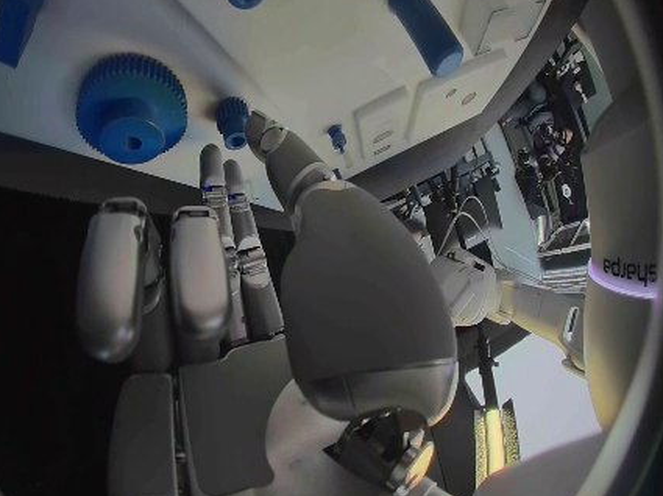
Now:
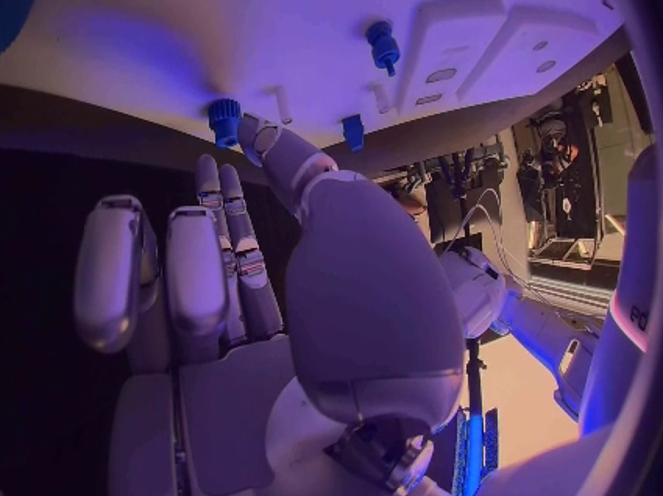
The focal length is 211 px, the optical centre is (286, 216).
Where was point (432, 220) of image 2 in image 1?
[433, 239]
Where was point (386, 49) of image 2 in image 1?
[337, 139]
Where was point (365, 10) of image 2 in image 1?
[324, 122]
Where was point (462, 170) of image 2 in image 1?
[450, 187]
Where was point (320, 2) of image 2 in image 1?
[300, 126]
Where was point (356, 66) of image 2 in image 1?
[326, 145]
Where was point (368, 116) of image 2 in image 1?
[345, 168]
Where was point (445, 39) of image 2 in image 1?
[374, 120]
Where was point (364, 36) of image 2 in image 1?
[327, 132]
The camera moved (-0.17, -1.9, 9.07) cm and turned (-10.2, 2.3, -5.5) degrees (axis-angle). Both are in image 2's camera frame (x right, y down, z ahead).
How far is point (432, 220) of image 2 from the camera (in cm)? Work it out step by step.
Match in image 1: (433, 239)
Lens distortion: too large to triangulate
Depth by eye ≈ 115.7 cm
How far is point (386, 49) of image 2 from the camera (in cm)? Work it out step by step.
Match in image 1: (337, 139)
Lens distortion: too large to triangulate
Depth by eye ≈ 8.4 cm
